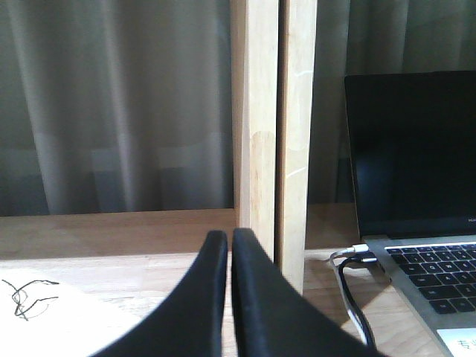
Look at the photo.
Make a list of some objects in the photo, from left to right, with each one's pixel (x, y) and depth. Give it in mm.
1. black thin wire: [20, 311]; 375 mm
2. gray curtain: [106, 105]; 603 mm
3. wooden post: [254, 23]; 222 mm
4. wooden post: [297, 40]; 230 mm
5. gray curtain: [353, 36]; 588 mm
6. silver laptop: [412, 137]; 488 mm

